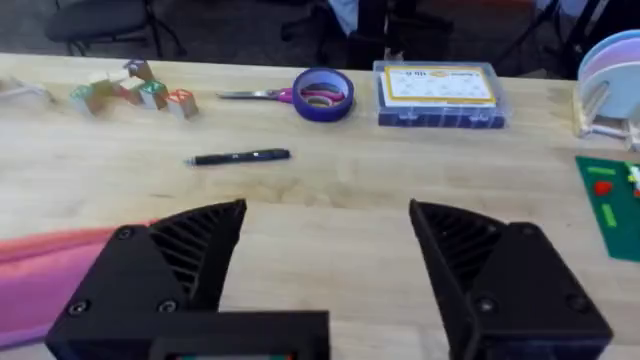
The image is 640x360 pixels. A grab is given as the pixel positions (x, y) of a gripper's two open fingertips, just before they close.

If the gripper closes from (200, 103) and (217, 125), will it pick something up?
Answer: No

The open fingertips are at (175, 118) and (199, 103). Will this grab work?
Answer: Yes

